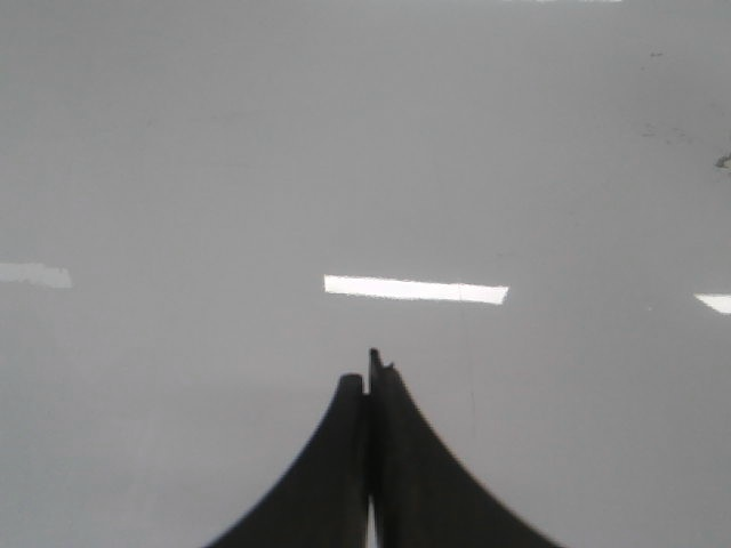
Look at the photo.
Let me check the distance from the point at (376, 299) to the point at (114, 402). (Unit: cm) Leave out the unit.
17.9

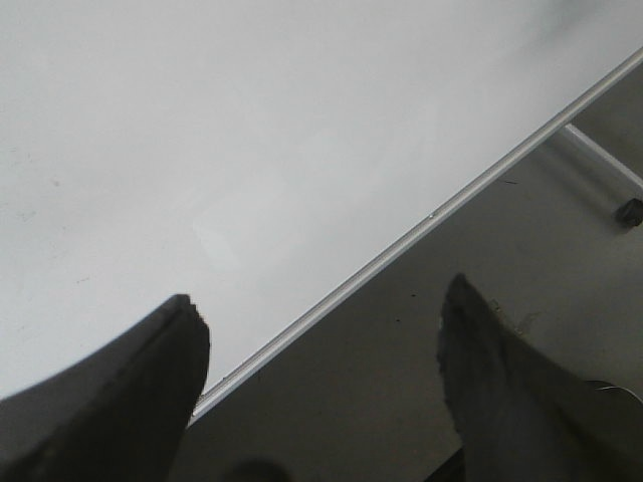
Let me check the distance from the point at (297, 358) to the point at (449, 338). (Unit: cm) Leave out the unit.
103.3

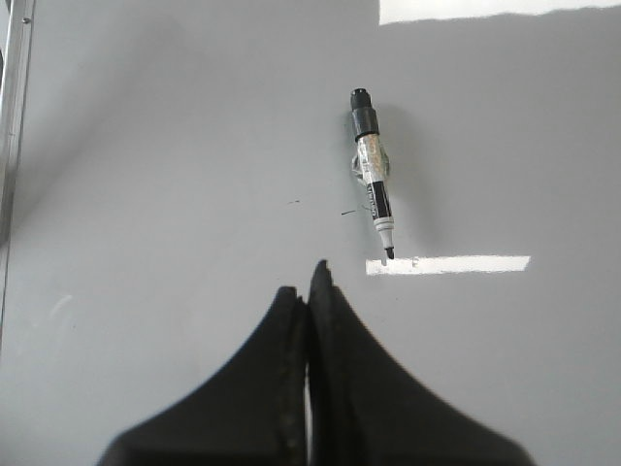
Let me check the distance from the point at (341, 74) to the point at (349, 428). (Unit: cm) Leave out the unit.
36.8

